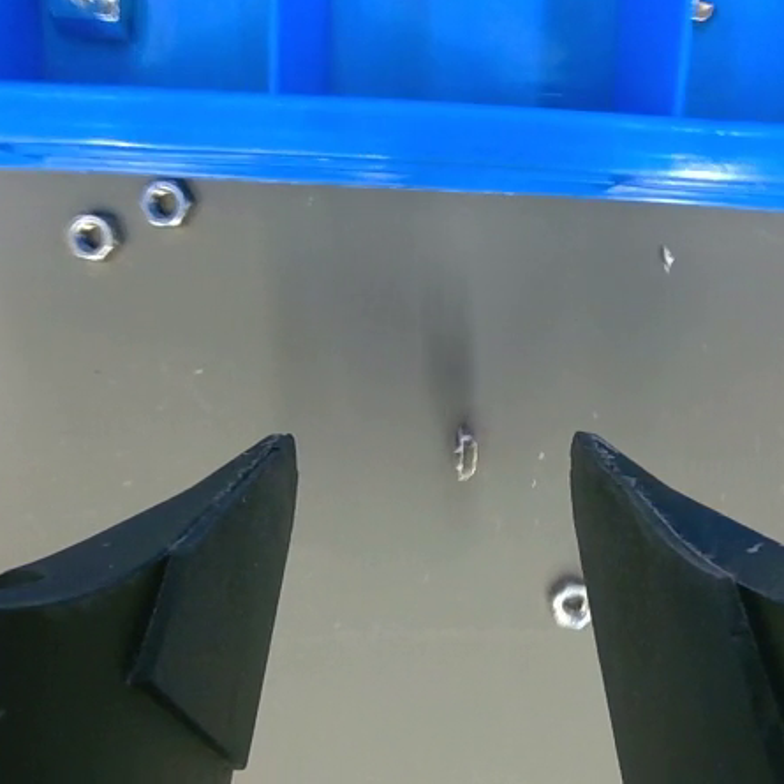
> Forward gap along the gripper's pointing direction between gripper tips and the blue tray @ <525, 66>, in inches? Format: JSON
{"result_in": 4.1}
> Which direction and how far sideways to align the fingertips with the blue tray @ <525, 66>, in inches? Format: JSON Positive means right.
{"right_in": 1.0}
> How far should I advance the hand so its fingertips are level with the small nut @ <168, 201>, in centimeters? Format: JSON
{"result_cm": 8.4}
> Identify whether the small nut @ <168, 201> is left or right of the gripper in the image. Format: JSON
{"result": "left"}
